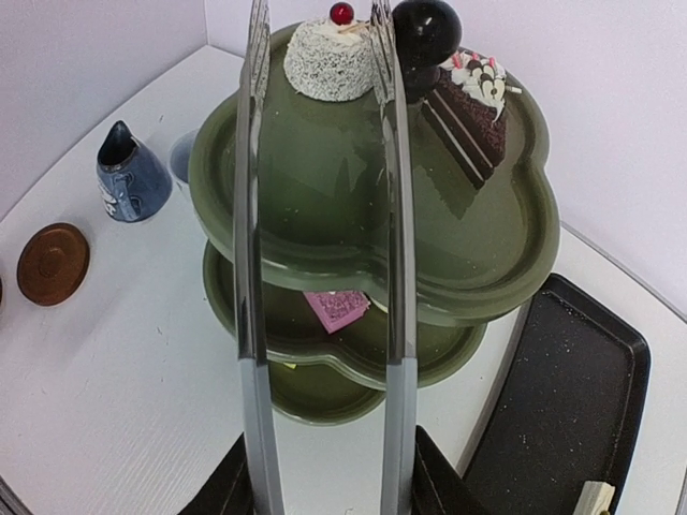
Assuming camera axes x right, y down, z forward, what's the position vector of the top tier with respect to the gripper fingertips, in mm?
(71, -62, 72)
